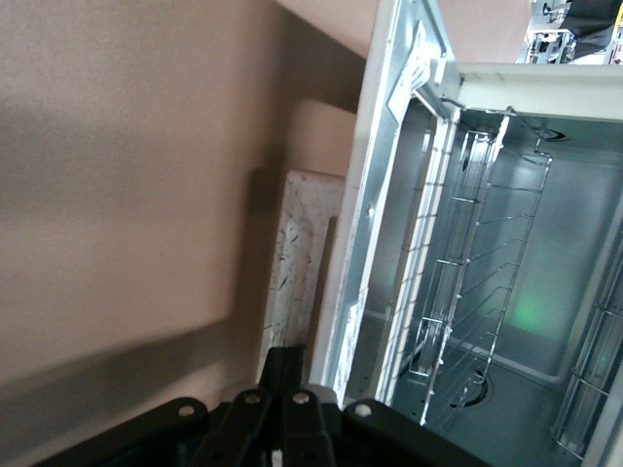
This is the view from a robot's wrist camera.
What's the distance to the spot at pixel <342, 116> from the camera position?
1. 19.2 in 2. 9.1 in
2. 9.1 in
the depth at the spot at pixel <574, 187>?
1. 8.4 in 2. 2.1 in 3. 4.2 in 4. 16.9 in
4. 16.9 in
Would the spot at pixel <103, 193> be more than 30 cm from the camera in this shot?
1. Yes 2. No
2. No
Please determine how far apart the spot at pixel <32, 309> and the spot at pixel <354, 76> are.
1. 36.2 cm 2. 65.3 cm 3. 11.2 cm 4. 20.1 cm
4. 20.1 cm
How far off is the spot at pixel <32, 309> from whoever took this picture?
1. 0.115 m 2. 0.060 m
1. 0.115 m
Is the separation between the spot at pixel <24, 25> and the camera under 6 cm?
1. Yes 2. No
2. No
